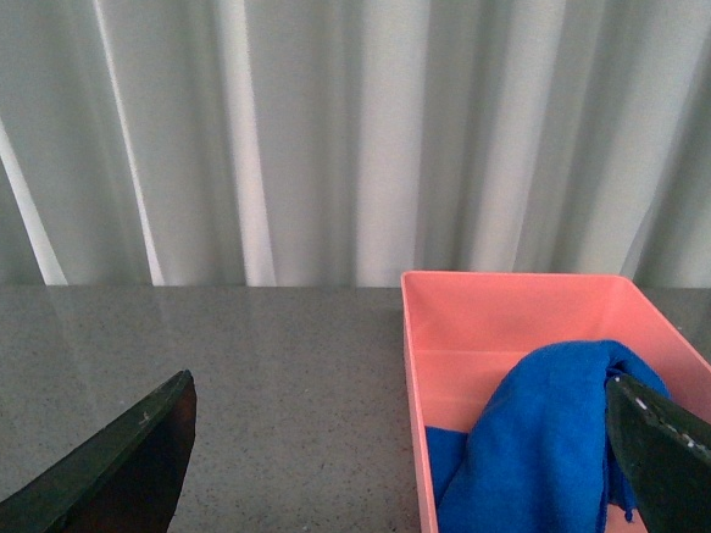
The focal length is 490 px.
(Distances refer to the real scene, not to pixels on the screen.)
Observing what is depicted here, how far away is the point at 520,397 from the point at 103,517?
380mm

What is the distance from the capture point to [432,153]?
2.104 ft

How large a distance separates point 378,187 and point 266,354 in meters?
0.263

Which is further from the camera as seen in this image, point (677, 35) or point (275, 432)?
point (677, 35)

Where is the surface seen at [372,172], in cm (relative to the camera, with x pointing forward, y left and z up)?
(64.5, -2.2, 12.4)

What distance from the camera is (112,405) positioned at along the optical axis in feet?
1.650

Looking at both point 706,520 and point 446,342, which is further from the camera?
point 446,342

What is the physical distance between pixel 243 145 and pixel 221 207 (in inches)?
4.93

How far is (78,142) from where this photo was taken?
0.649m

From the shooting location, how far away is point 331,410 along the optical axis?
1.622 ft

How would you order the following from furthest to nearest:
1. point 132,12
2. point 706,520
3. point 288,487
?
point 132,12, point 288,487, point 706,520

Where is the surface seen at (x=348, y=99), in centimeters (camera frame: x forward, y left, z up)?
(61.6, 0.9, 21.0)

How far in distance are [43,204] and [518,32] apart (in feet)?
2.118

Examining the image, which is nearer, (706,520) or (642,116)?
(706,520)

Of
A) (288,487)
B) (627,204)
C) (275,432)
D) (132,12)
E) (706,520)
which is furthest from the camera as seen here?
(627,204)

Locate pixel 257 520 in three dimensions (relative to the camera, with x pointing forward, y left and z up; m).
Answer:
(0.385, 0.079, -0.205)

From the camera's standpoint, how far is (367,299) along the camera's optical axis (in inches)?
27.32

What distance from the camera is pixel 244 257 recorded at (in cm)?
71.6

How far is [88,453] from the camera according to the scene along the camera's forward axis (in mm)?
74

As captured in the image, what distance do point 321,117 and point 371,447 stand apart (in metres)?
0.408

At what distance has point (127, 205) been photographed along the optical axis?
0.694m

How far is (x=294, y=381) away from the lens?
536 millimetres

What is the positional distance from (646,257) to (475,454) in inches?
20.35
